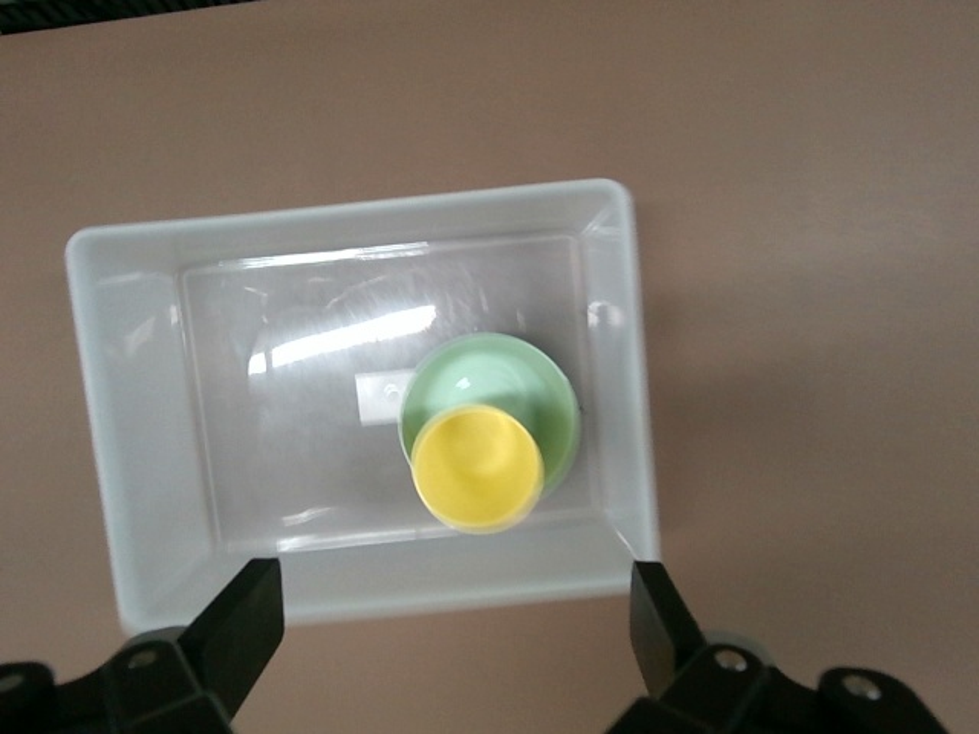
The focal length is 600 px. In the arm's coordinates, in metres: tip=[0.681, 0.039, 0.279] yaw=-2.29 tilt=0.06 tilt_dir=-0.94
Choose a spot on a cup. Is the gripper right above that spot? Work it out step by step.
Cup: pixel (478, 467)
Going straight down, the gripper lands at: (474, 464)
Gap right in the picture ~ 0.003 m
Gap up in the picture ~ -0.002 m
Picture right, in the arm's axes = (cos(yaw), sin(yaw)) = (cos(-2.29), sin(-2.29)) = (-0.659, -0.752)
Picture up, in the arm's axes = (-sin(yaw), cos(yaw)) = (0.752, -0.659)
Move = gap right * picture right + gap up * picture up = 0.003 * (-0.659, -0.752) + (-0.002) * (0.752, -0.659) = (-0.003, -0.001) m
New position = tip + move = (0.681, 0.039) + (-0.003, -0.001) = (0.678, 0.038) m
Distance to move = sqrt((-0.003)**2 + (-0.001)**2) = 0.003 m
Lined up (within 0.02 m)? 0.003 < 0.02, so yes
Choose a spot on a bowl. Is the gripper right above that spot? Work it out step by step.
Bowl: pixel (513, 390)
Going straight down, the gripper lands at: (474, 464)
Gap right in the picture ~ 0.027 m
Gap up in the picture ~ 0.042 m
Picture right, in the arm's axes = (cos(yaw), sin(yaw)) = (cos(-2.29), sin(-2.29)) = (-0.659, -0.752)
Picture up, in the arm's axes = (-sin(yaw), cos(yaw)) = (0.752, -0.659)
Move = gap right * picture right + gap up * picture up = 0.027 * (-0.659, -0.752) + 0.042 * (0.752, -0.659) = (0.014, -0.048) m
New position = tip + move = (0.681, 0.039) + (0.014, -0.048) = (0.695, -0.009) m
Distance to move = sqrt(0.014**2 + (-0.048)**2) = 0.050 m
Lined up (within 0.02 m)? 0.050 >= 0.02, so no
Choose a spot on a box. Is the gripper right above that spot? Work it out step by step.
Box: pixel (139, 430)
Going straight down, the gripper lands at: (474, 464)
Gap right in the picture ~ -0.212 m
Gap up in the picture ~ 0.023 m
Picture right, in the arm's axes = (cos(yaw), sin(yaw)) = (cos(-2.29), sin(-2.29)) = (-0.659, -0.752)
Picture up, in the arm's axes = (-sin(yaw), cos(yaw)) = (0.752, -0.659)
Move = gap right * picture right + gap up * picture up = -0.212 * (-0.659, -0.752) + 0.023 * (0.752, -0.659) = (0.157, 0.144) m
New position = tip + move = (0.681, 0.039) + (0.157, 0.144) = (0.838, 0.183) m
Distance to move = sqrt(0.157**2 + 0.144**2) = 0.213 m
Lined up (within 0.02 m)? 0.213 >= 0.02, so no
